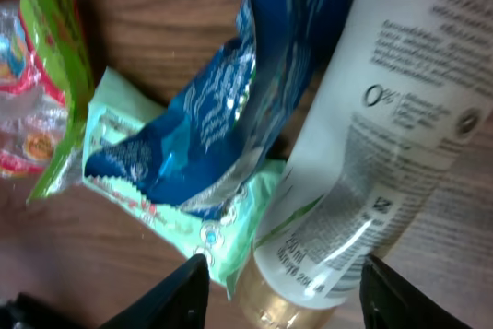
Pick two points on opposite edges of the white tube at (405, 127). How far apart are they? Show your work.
Real size ~ 4.4 cm
Edges: (328, 69), (452, 163)
Size in pixels = sqrt((452 - 328)**2 + (163 - 69)**2) = 156 px
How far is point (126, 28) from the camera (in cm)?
16.0
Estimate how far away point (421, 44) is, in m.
0.068
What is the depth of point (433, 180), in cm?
8.2
